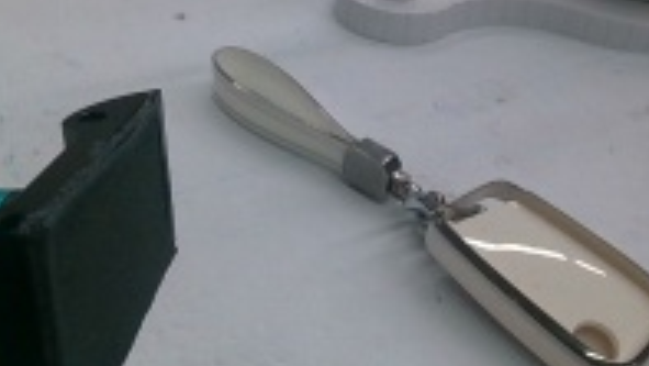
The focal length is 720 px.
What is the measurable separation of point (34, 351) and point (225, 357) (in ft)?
0.399

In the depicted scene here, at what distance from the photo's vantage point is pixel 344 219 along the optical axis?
23.4 centimetres

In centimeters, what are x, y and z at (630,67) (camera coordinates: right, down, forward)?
(14.4, -5.4, 32.6)

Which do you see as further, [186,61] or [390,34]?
[390,34]

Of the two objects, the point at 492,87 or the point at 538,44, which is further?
the point at 538,44

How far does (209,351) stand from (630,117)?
0.660 ft

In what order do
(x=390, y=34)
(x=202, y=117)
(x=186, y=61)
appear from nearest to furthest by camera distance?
(x=202, y=117) < (x=186, y=61) < (x=390, y=34)

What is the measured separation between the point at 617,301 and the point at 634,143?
4.27 inches

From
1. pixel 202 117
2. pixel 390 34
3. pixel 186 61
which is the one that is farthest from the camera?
pixel 390 34

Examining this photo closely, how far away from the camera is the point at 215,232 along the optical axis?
0.738 ft

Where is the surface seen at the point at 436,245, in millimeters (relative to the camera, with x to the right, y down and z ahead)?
(33, 18, 210)

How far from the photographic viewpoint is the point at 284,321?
201mm

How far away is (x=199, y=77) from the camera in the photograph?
0.954 feet

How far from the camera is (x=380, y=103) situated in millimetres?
286

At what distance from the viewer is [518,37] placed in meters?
0.340

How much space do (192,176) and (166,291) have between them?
0.051 meters

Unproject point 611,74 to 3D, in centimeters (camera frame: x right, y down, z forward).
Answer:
(13.2, -5.0, 31.9)

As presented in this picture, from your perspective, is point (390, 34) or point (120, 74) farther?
point (390, 34)

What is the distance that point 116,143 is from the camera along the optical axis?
8.7 centimetres

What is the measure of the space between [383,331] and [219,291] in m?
0.048

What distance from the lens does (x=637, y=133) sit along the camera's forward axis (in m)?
0.285

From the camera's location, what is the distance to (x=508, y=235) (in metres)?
0.208

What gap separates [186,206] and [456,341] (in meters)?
0.095
